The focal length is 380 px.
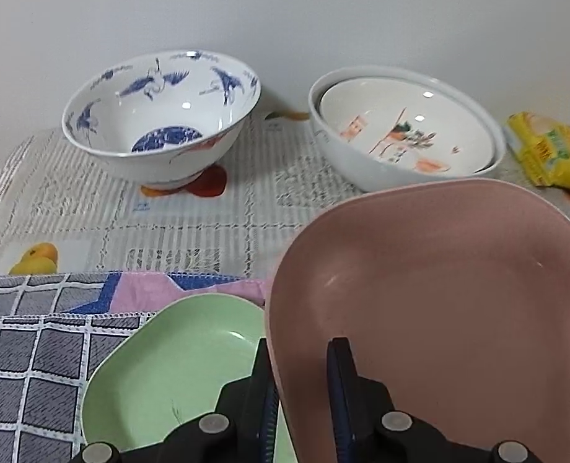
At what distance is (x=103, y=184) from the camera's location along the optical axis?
0.35 meters

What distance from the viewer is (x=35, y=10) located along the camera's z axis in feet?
0.99

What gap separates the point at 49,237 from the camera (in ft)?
0.99

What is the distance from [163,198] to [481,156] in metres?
0.31

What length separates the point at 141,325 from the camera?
246 millimetres

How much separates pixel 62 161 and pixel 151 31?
0.17 metres

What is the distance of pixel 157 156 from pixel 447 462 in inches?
10.22

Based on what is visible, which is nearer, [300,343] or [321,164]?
[300,343]

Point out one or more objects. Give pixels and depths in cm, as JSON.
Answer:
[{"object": "pink plate", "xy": [457, 320], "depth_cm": 13.6}, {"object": "green plate", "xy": [171, 368], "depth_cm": 23.0}, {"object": "blue-patterned bowl", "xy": [163, 127], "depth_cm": 37.9}]

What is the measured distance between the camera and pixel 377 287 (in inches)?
5.63

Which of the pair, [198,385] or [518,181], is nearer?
[198,385]

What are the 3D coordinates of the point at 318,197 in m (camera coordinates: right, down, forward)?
(0.031, -0.031, 0.349)

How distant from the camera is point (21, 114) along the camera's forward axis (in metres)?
0.39

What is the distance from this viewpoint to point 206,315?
0.24 m

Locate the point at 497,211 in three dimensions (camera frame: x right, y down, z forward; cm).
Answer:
(9.2, -1.0, 14.7)

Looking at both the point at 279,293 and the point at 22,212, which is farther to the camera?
the point at 22,212

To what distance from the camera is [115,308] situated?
9.91 inches

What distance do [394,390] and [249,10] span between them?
376 mm
